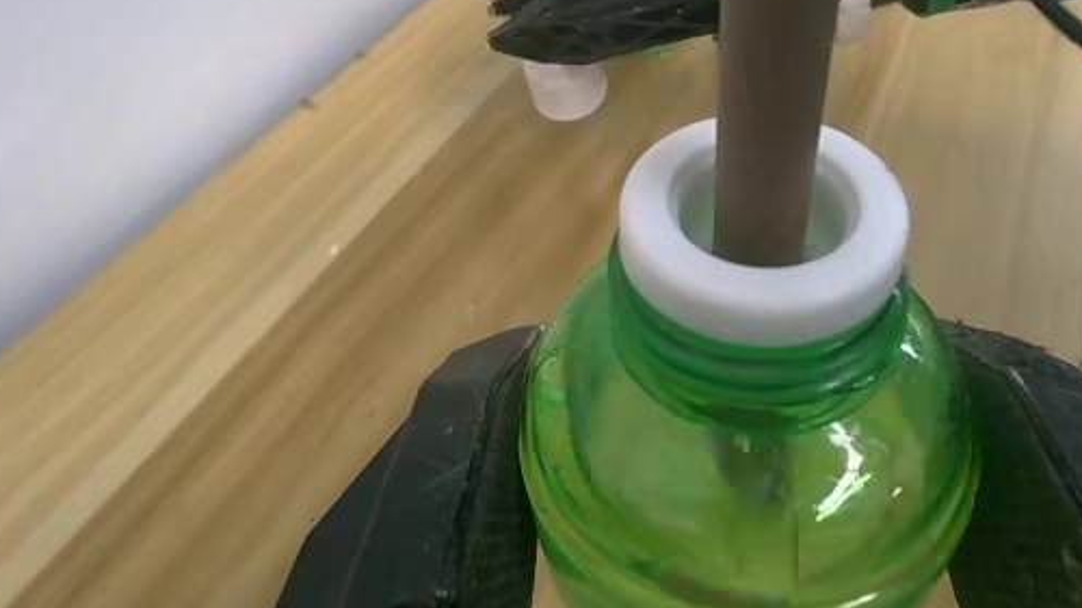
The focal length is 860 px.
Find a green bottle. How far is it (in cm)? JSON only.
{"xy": [749, 453], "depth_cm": 6.8}
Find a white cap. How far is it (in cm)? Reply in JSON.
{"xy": [730, 301], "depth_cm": 6.1}
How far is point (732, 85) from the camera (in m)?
0.06
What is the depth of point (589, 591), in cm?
7.4
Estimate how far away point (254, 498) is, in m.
0.21
